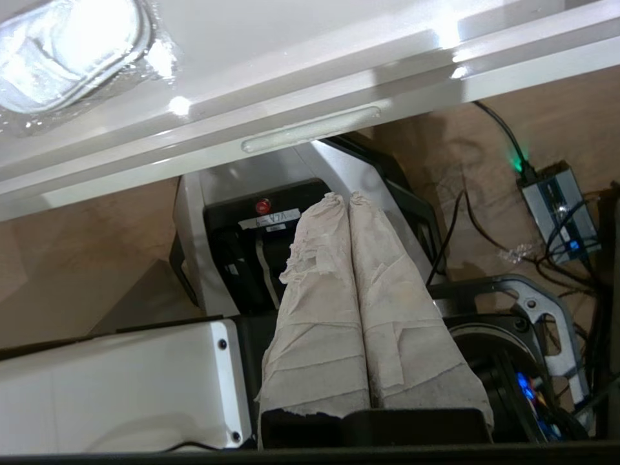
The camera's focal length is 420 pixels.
Guess how far the spot at pixel x=188, y=103 is from the lens. Answer in inches. Reply in plain English.
I'd say 22.2 inches.
Guess how far the spot at pixel x=604, y=117 is from the lens. Answer in inches. Reply in plain English.
I'd say 31.7 inches.
Guess how far the spot at pixel x=329, y=20 is from the lens. Answer in inches. Reply in plain English.
I'd say 18.8 inches.
